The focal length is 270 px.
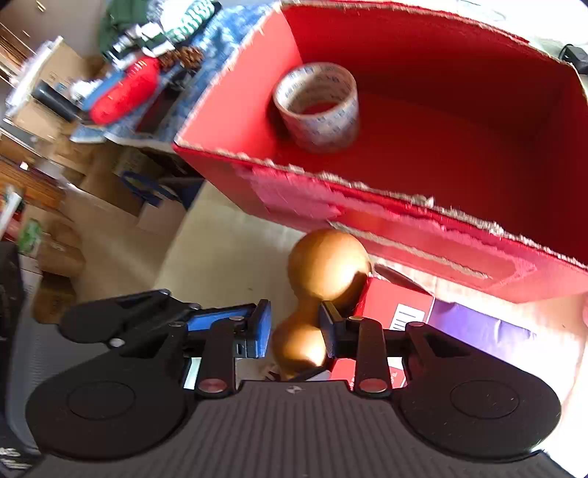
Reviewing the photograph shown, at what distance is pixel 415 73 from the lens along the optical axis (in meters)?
0.213

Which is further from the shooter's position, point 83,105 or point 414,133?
point 83,105

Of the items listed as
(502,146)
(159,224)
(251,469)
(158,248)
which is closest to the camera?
(251,469)

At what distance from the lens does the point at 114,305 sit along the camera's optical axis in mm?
143

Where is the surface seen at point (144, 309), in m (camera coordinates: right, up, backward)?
(-0.096, -0.044, -0.152)

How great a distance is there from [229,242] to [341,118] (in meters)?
0.164

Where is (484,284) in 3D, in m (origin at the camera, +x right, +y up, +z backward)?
(0.147, -0.035, -0.175)

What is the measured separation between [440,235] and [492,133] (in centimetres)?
20.0

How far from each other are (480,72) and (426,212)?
18.2 cm

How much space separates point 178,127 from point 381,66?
308 mm

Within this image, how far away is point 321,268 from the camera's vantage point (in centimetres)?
15.2

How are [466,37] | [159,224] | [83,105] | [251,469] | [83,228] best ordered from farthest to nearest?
1. [83,228]
2. [159,224]
3. [83,105]
4. [466,37]
5. [251,469]

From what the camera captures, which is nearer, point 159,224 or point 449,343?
point 449,343

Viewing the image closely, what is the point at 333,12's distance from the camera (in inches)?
7.08

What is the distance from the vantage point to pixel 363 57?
223mm

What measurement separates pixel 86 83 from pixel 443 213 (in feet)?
3.028

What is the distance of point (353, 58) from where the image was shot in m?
0.230

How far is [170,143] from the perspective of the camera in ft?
1.214

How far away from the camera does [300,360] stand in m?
0.144

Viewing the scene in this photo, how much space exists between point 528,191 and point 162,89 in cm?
59.1

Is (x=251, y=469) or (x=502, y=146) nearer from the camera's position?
(x=251, y=469)

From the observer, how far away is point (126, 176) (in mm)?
720

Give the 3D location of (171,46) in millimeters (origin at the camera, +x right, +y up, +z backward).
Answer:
(-263, 407, -425)
